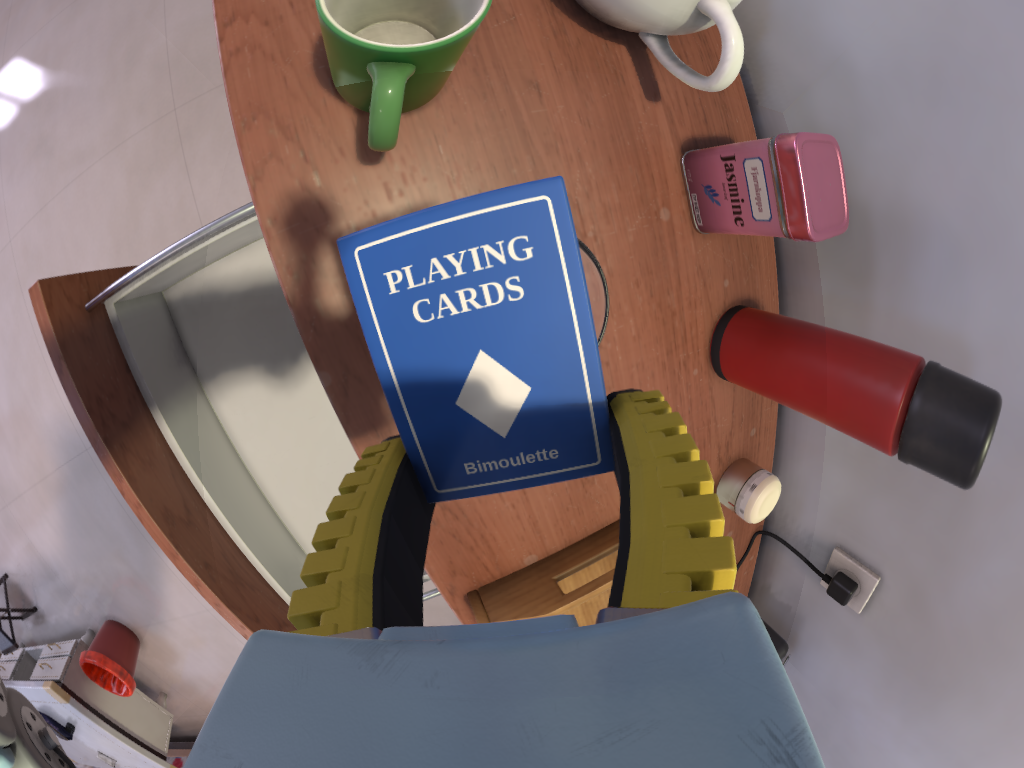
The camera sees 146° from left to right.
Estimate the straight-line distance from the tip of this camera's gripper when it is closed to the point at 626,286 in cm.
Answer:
20.7

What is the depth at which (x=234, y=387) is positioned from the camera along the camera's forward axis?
415 millimetres

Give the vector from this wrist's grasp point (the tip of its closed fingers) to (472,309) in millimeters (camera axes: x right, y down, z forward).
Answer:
(-12, -45, -29)

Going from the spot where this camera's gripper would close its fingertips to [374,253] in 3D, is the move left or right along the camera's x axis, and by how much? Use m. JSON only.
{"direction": "left", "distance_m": 0.040}

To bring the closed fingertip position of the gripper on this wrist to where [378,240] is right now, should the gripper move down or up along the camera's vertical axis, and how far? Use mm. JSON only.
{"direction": "up", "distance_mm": 65}

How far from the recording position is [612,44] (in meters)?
0.228

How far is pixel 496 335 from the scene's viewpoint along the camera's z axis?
0.365 feet

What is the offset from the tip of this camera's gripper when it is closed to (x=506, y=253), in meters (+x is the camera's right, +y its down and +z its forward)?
(-0.003, -0.060, -0.035)

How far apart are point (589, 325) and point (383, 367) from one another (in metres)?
0.061

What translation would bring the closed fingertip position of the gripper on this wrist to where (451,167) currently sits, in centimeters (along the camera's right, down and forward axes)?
(-4.0, -16.3, 9.0)

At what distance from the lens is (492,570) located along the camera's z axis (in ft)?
1.119

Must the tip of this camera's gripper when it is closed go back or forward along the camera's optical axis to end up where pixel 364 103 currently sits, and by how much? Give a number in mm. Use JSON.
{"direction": "forward", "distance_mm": 42}

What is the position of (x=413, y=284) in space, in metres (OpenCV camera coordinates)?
(-0.027, -0.028, 0.107)

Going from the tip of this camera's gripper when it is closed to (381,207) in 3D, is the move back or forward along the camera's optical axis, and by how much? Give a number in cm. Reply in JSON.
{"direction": "forward", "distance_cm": 8.4}

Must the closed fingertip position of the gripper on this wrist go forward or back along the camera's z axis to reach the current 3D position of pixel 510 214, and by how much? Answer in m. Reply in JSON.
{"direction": "back", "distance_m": 0.039}

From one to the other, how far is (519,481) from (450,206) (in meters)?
0.087

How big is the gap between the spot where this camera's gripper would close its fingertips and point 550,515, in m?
0.226

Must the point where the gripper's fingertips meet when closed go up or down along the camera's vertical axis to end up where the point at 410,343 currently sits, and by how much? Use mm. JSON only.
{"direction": "up", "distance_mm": 37}

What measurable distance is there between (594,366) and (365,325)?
6.8 cm

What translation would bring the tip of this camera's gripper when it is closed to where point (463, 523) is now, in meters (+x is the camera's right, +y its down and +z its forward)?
(-0.041, 0.089, 0.175)
